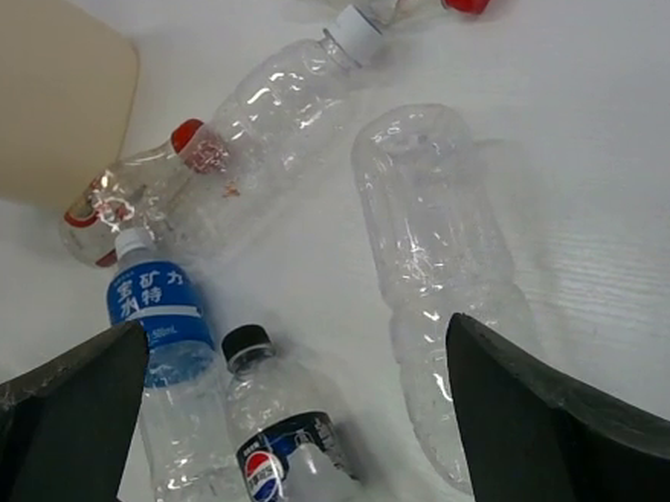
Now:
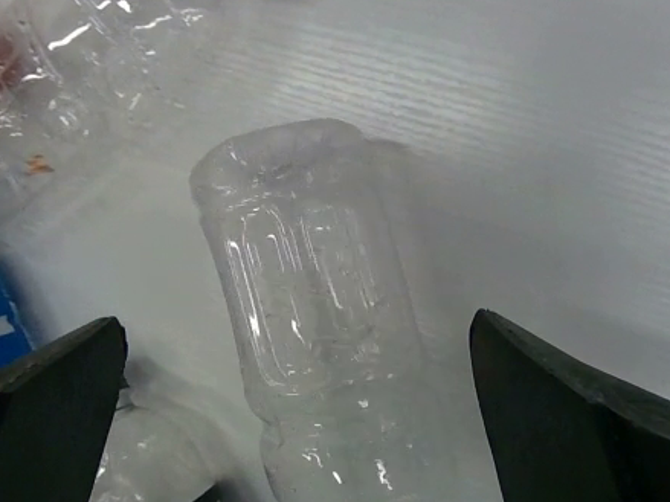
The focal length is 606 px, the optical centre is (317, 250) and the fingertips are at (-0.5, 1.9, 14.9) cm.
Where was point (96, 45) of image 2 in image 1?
[274, 116]
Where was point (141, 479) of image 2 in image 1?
[276, 391]
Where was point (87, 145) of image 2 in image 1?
[262, 189]
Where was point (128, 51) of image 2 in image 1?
[292, 123]
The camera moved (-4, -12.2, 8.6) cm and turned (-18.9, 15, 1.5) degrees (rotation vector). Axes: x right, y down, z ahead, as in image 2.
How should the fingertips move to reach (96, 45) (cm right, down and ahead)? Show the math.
Same point in image 1: (274, 116)
Lens distortion: small
Corrected for the turn = (274, 116) rotated by (18.9, -15, -1.5) degrees = (79, -134)
Shift in y = -134 − 45 = -179 px
Pixels from centre = -134 − 250 = -384 px
Depth = (focal length × move down − pixels from centre × move ahead) ÷ shift = (606 × (-12.2) − (-384) × 8.6) ÷ (-179) = (-7393.2 − (-3302.4)) ÷ (-179) = -4090.8 ÷ (-179) = 22.9 cm
Right of the camera = (x − centre x) × depth ÷ focal length = (96 − 317) × 22.9 ÷ 606 = -8.4 cm
Down from the camera = (y − centre y) × depth ÷ focal length = (45 − 250) × 22.9 ÷ 606 = -7.7 cm
Offset = (right, down, depth) − fingertips = (-8.4, -7.7, 22.9) − (-0.5, 1.9, 14.9) = (-7.9, -9.6, 8.0) cm
Between the fingers? no
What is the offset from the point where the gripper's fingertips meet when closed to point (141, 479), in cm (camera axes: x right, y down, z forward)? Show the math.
Same point in image 1: (276, 391)
Lens distortion: small
Corrected for the turn = (276, 391) rotated by (18.9, -15, -1.5) degrees = (112, 193)
Shift in y = 193 − 479 = -286 px
Pixels from centre = 193 − 250 = -57 px
Depth = (focal length × move down − pixels from centre × move ahead) ÷ shift = (606 × (-12.2) − (-57) × 8.6) ÷ (-286) = (-7393.2 − (-490.2)) ÷ (-286) = -6903 ÷ (-286) = 24.1 cm
Right of the camera = (x − centre x) × depth ÷ focal length = (141 − 317) × 24.1 ÷ 606 = -7.0 cm
Down from the camera = (y − centre y) × depth ÷ focal length = (479 − 250) × 24.1 ÷ 606 = 9.1 cm
Offset = (right, down, depth) − fingertips = (-7.0, 9.1, 24.1) − (-0.5, 1.9, 14.9) = (-6.5, 7.2, 9.2) cm
Between the fingers? no
